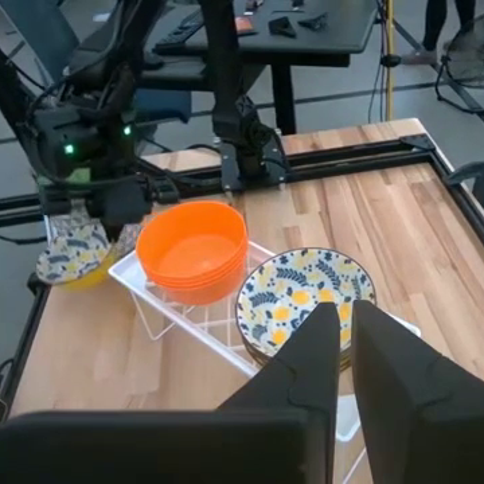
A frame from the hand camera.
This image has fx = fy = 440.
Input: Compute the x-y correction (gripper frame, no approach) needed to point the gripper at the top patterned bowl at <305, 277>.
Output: left: 9 mm; down: 126 mm
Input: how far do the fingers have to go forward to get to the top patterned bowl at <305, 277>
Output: approximately 297 mm
